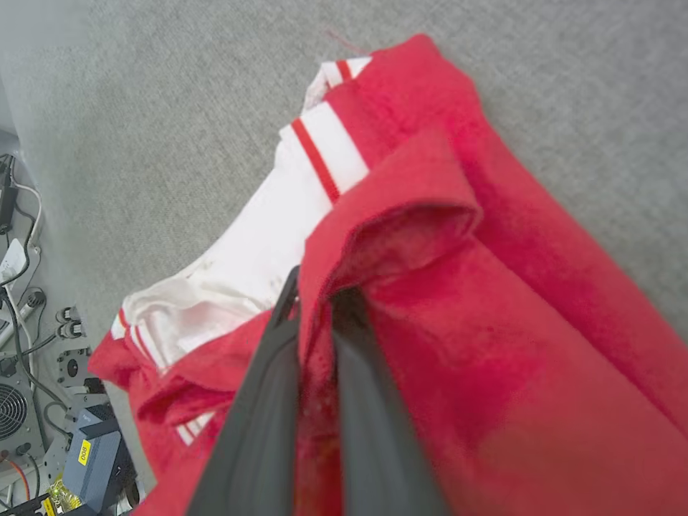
Need to know the nearer one: the spot at pixel (453,127) or the spot at pixel (118,476).
A) the spot at pixel (453,127)
B) the spot at pixel (118,476)
A
Report the point-to-point distance between the spot at pixel (551,143) and the spot at pixel (438,24).
A) 6 cm
B) 3 cm
C) 11 cm
D) 2 cm
A
By what amount is the spot at pixel (112,435) deeper than the spot at pixel (54,35)?
A) 56 cm
B) 34 cm
C) 21 cm
C
Along the viewing direction, how far away is the spot at pixel (585,140)?
A) 25 cm
B) 10 cm
C) 16 cm
B
What depth would a depth sensor at the camera report for the spot at pixel (438,24)?
A) 25 cm
B) 12 cm
B
i need the depth for the spot at pixel (551,143)
A) 6 cm
B) 11 cm
B
how far is the spot at pixel (453,127) from the spot at pixel (585,140) in real life
A) 2 cm
B) 4 cm
B
